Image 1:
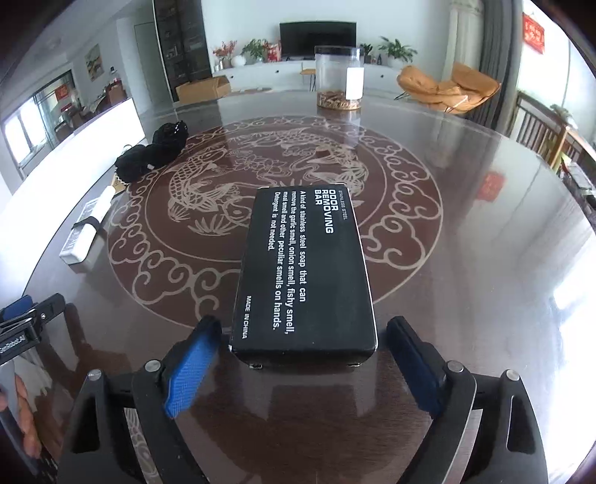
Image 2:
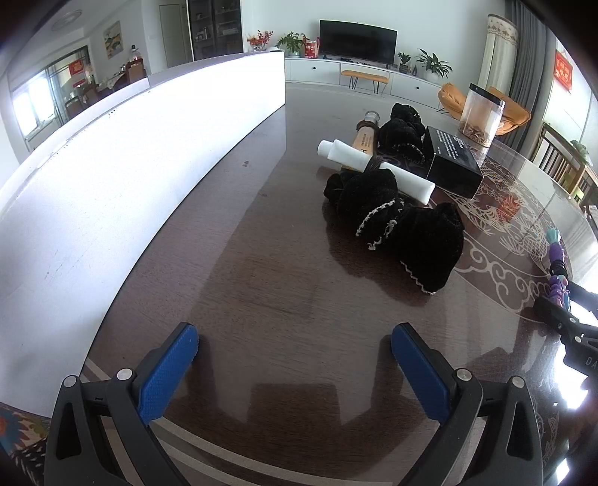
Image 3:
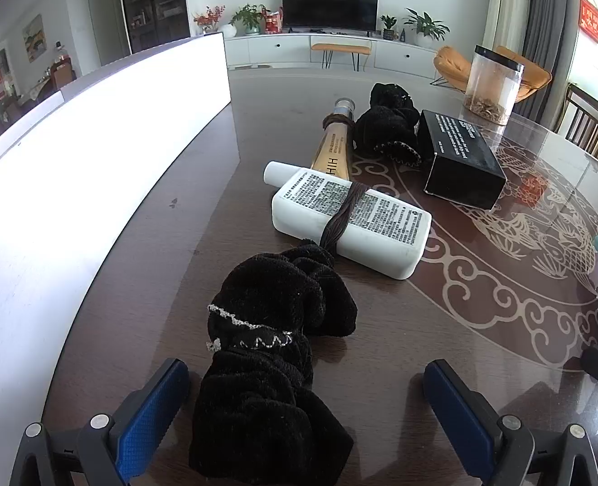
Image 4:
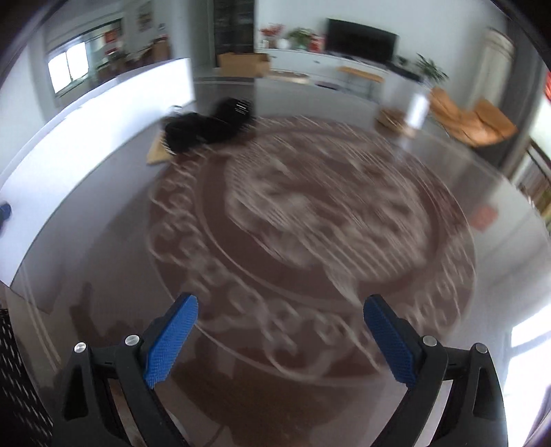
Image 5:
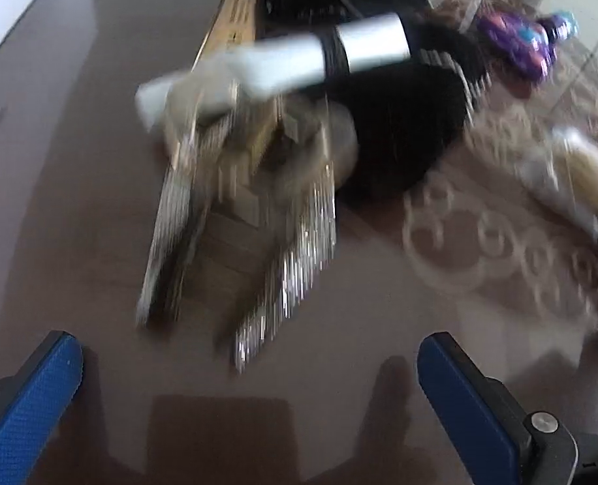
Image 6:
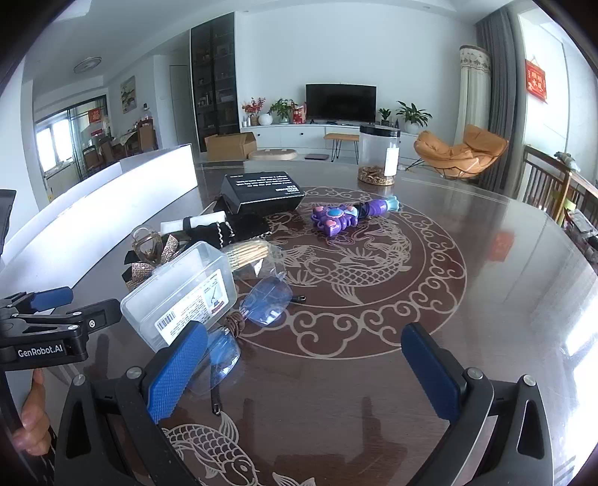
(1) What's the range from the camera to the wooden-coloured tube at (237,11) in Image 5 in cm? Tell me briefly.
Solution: Depth: 16.7 cm.
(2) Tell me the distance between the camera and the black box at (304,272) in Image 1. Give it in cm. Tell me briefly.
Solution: 9.7 cm or so.
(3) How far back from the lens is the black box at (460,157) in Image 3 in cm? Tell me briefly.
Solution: Roughly 16.6 cm.
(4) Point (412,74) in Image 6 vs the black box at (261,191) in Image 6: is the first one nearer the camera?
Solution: No.
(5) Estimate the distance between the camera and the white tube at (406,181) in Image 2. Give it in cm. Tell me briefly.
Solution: Around 15.5 cm.
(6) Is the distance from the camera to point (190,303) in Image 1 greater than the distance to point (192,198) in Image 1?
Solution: No.
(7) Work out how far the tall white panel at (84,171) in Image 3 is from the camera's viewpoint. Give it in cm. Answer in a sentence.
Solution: The camera is 12.8 cm from the tall white panel at (84,171) in Image 3.
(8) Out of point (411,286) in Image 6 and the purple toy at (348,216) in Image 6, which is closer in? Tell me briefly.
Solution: I'd say point (411,286) in Image 6.
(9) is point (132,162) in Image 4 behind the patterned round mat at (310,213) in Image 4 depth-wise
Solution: Yes.
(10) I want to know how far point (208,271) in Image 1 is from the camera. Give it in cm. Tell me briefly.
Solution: About 14.3 cm.
